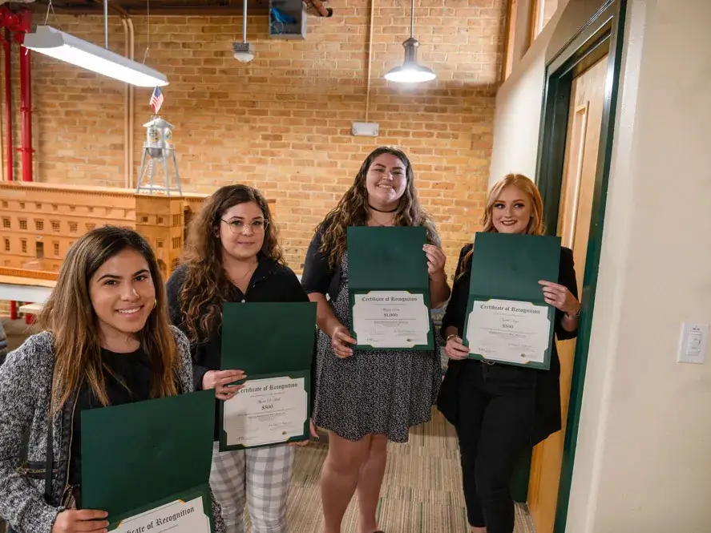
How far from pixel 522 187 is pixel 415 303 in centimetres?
51

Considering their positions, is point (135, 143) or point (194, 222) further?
point (135, 143)

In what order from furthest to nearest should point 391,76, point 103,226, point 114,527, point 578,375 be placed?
point 391,76 > point 578,375 > point 103,226 > point 114,527

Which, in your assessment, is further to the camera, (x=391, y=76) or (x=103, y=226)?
(x=391, y=76)

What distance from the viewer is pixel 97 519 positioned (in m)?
1.00

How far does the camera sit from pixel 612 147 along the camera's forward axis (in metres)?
1.56

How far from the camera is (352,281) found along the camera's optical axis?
173cm

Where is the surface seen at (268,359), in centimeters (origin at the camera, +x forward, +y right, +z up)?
(150, -25, -27)

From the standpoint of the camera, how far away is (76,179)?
5334mm

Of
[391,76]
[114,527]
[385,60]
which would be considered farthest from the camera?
[385,60]

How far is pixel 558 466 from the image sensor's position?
2.04 m

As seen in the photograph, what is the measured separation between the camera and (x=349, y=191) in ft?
6.42

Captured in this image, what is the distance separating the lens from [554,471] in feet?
6.94

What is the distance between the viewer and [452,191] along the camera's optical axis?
494 centimetres

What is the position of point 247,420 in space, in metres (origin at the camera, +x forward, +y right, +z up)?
(1.49, -0.31, -0.44)

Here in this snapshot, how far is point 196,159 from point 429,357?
12.9 feet

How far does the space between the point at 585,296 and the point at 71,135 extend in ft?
17.4

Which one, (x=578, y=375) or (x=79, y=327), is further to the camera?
(x=578, y=375)

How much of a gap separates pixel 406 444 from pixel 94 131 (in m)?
4.32

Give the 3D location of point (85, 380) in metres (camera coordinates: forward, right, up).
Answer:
(1.11, -0.58, -0.24)

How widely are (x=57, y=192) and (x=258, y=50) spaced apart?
220 cm

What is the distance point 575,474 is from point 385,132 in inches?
149

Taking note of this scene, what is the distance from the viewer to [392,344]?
1.76 meters
